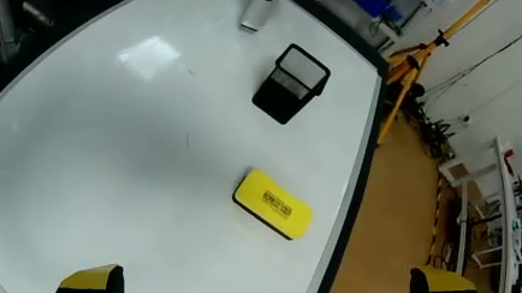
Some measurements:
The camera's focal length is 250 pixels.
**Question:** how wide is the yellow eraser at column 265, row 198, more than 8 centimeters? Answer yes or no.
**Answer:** no

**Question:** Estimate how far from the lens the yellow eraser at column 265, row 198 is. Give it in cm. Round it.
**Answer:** 33 centimeters

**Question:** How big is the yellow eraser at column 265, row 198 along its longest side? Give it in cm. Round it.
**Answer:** 11 centimeters

